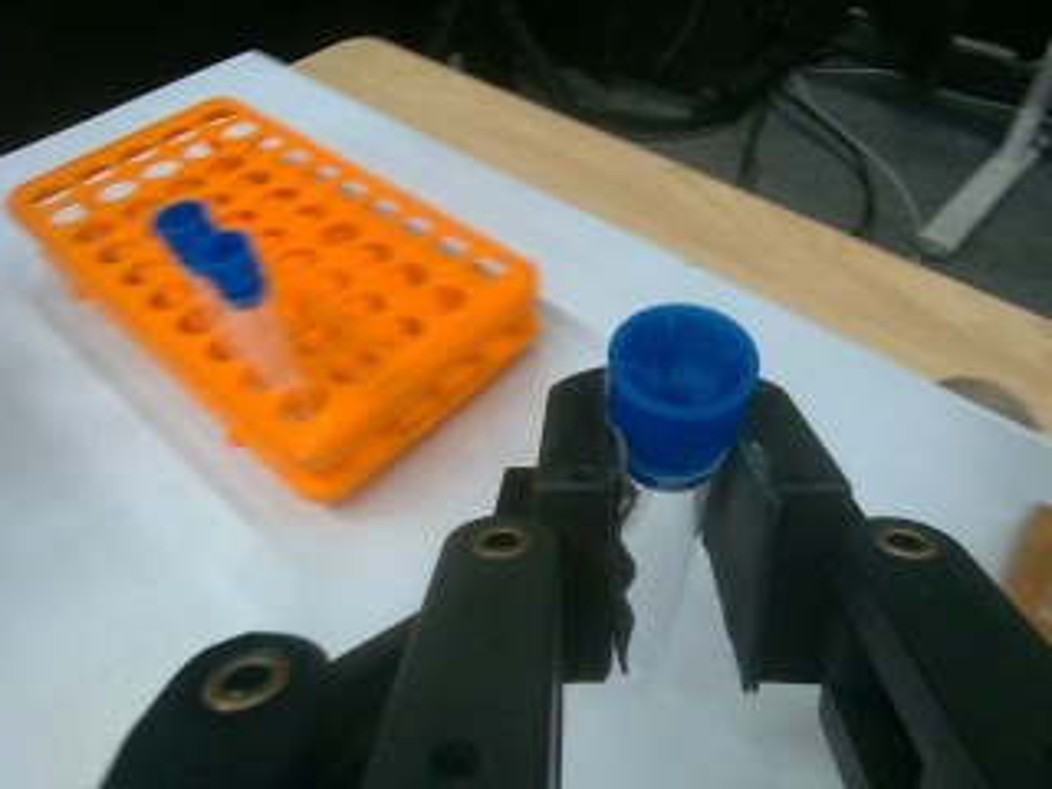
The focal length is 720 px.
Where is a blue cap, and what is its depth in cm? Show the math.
Pixel: (221, 254)
Opposite edges: (208, 241), (261, 294)
Span in the image = sqrt((261 - 208)^2 + (294 - 241)^2) = 75 px
Real span: about 2.0 cm
Depth = focal length * real span / span in the image = 720 * 2.0 / 75 = 19.2 cm
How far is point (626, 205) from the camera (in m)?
0.435
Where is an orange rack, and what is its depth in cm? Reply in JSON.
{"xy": [399, 297], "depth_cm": 28.4}
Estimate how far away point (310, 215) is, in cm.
32.7
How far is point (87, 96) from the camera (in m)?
0.902
